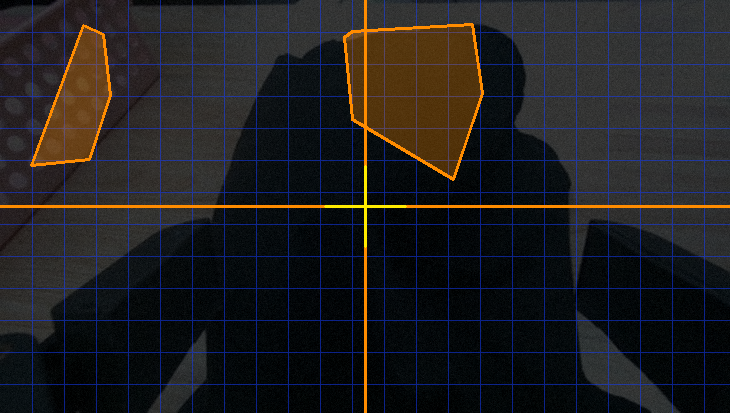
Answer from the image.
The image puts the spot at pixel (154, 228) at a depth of 21.7 centimeters.
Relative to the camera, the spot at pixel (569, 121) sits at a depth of 23.4 centimeters.
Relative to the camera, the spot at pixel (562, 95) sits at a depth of 25.0 centimeters.
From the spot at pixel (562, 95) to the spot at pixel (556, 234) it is 12.1 centimeters.
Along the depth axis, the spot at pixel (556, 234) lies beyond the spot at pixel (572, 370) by 4.2 centimeters.
